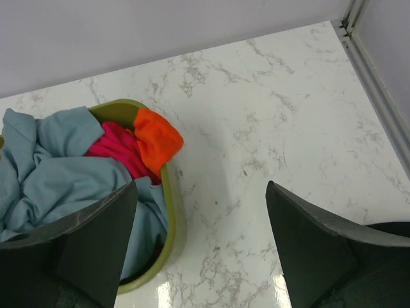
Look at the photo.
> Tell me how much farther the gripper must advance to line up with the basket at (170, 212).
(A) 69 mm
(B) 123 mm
A
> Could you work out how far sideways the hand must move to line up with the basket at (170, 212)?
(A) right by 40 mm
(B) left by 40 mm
B
